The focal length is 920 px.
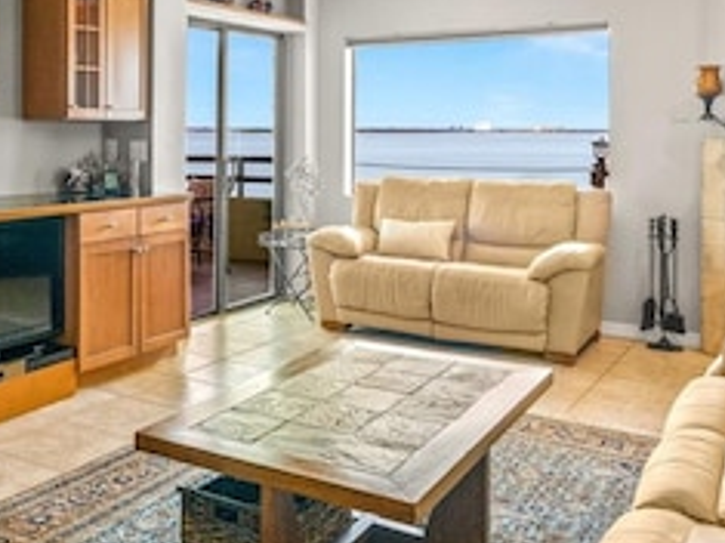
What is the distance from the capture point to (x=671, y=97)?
6276 mm

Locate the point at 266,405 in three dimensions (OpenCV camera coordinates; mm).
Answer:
(-296, 385, 2786)

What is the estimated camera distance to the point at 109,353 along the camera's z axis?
461 centimetres

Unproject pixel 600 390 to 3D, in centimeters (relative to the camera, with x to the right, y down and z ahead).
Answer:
(114, 56, 518)

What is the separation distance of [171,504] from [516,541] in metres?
1.11

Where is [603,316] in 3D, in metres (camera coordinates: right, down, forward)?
(1.48, 0.24, 6.56)

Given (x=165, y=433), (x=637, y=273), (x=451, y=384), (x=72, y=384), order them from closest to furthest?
(x=165, y=433)
(x=451, y=384)
(x=72, y=384)
(x=637, y=273)

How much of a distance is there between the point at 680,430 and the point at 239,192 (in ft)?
15.2

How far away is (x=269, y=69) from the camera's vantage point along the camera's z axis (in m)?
7.07

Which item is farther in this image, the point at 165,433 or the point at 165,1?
the point at 165,1

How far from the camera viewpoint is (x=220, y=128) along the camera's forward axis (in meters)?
6.42

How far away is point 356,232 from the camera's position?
6.34m

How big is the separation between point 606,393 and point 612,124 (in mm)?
2134

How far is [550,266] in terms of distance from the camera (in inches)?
224

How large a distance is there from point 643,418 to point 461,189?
230 cm

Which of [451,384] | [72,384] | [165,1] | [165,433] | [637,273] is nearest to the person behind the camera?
[165,433]

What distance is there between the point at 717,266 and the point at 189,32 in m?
3.51

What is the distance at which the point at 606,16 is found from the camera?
638 cm

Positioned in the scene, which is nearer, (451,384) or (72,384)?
(451,384)

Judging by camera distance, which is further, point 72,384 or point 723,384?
point 72,384

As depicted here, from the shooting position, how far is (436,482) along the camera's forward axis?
90.2 inches

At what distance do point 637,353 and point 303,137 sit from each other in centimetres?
276

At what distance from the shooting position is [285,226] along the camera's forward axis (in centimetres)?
679
